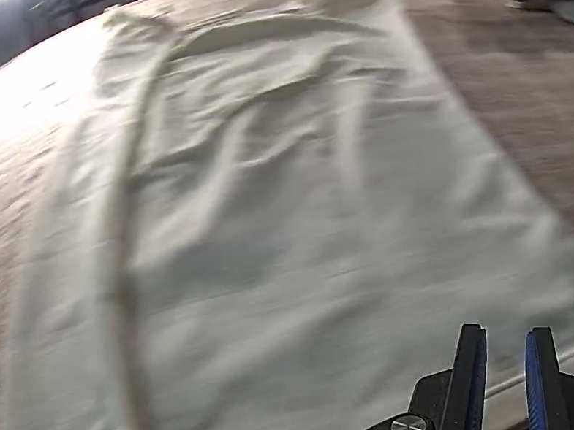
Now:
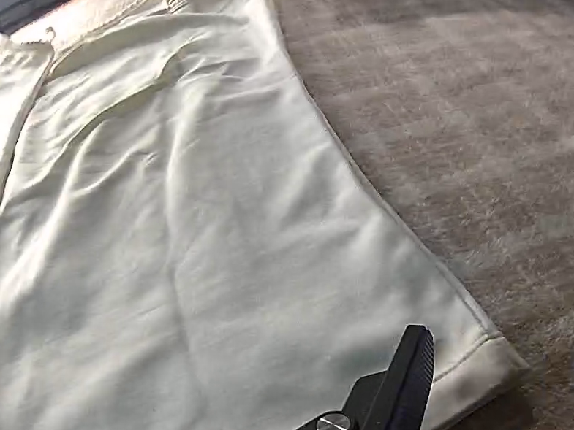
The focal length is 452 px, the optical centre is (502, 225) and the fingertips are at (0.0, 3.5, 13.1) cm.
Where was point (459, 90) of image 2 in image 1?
out of view
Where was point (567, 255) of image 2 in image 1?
out of view
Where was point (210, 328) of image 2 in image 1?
[407, 291]
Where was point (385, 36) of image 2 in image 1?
[516, 64]
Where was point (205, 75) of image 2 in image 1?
[361, 77]
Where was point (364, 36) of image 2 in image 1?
[497, 62]
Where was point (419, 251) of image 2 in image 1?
out of view
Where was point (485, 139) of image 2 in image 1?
out of view
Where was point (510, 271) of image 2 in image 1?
out of view
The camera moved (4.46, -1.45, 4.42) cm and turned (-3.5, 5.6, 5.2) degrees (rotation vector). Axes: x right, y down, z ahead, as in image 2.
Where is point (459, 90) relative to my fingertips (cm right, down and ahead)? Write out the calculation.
Same point in image 1: out of view, so can't triangulate
Estimated depth ≈ 23.8 cm
Right of the camera ≈ -2.3 cm
Down from the camera ≈ -7.4 cm
Offset = (right, down, depth) - fingertips = (-2.3, -7.4, 23.8) - (0.0, 3.5, 13.1) = (-2.3, -10.9, 10.7) cm
Between the fingers? no
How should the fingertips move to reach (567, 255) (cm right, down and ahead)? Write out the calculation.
Same point in image 1: out of view, so can't triangulate
Estimated depth ≈ 17.3 cm
Right of the camera = (x - centre x) × depth / focal length = (567 - 502) × 17.3 / 452 = 2.5 cm
Down from the camera = (y - centre y) × depth / focal length = (255 - 225) × 17.3 / 452 = 1.1 cm
Offset = (right, down, depth) - fingertips = (2.5, 1.1, 17.3) - (0.0, 3.5, 13.1) = (2.5, -2.4, 4.2) cm
Between the fingers? no
